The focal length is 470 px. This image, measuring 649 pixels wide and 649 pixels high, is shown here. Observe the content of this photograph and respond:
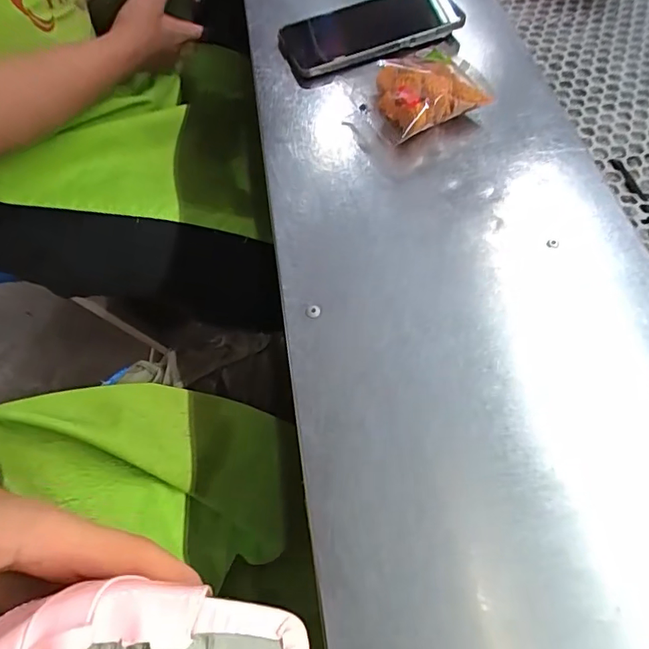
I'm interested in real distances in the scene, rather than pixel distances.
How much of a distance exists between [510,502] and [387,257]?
170 mm

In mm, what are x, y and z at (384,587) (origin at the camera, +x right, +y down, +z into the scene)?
(29, 128, 228)

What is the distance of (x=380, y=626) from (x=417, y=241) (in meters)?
0.232

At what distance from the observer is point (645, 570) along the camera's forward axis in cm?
22.3

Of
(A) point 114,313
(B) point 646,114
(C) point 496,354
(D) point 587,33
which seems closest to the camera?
(C) point 496,354

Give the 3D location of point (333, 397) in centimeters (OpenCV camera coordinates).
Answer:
(0.5, 4.3, 27.4)

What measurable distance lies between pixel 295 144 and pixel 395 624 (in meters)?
0.338

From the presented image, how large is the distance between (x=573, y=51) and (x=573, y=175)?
0.187 meters

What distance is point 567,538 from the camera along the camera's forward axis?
0.758 feet

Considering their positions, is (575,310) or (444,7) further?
(444,7)

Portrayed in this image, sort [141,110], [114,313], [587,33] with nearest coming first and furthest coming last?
[587,33] → [141,110] → [114,313]

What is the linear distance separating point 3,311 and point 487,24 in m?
1.366

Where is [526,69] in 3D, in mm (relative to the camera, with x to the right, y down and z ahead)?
(188, -237, 433)

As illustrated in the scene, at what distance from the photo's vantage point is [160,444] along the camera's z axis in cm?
38.2

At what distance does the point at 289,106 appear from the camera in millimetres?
402

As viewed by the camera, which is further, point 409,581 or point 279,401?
point 279,401

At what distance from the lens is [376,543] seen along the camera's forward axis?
237 mm

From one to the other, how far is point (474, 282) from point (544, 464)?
0.394 ft

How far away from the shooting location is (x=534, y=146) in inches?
14.41

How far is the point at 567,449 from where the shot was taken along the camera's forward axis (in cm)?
25.2

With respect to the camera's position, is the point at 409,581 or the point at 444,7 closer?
the point at 409,581

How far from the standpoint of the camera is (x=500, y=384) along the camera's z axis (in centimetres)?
27.4

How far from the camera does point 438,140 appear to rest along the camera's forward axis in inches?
14.96
